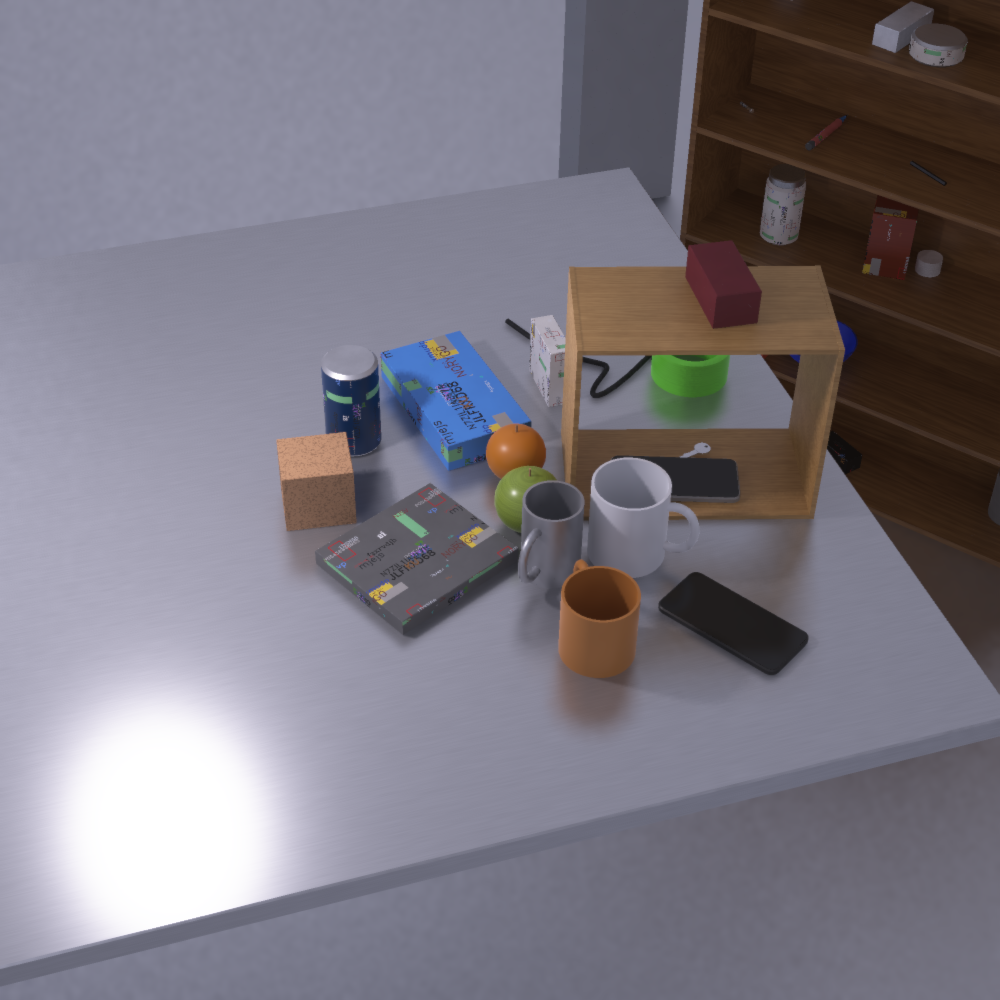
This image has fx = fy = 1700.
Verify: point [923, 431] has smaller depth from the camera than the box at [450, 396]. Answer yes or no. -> No
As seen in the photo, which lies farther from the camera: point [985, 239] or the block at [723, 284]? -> point [985, 239]
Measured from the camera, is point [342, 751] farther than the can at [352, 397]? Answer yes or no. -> No
